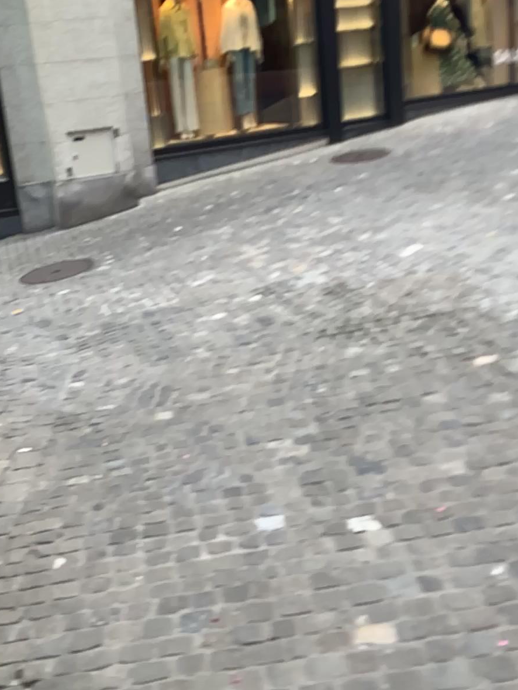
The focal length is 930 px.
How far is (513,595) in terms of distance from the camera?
8.47ft

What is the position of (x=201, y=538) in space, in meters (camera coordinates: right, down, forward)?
(-0.19, 0.66, 3.20)

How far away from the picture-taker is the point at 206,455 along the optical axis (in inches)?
153

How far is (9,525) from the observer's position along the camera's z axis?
355cm

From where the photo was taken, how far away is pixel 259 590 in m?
2.82

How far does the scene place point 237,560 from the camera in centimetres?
302

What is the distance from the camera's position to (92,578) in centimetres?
308

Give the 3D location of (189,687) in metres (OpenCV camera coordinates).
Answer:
(-0.18, 0.88, 2.44)

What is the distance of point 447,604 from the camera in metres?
2.59

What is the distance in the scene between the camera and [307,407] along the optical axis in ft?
13.7

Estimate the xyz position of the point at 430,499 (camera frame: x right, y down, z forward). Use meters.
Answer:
(0.57, 0.52, 3.18)

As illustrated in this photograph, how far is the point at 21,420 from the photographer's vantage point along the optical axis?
466cm
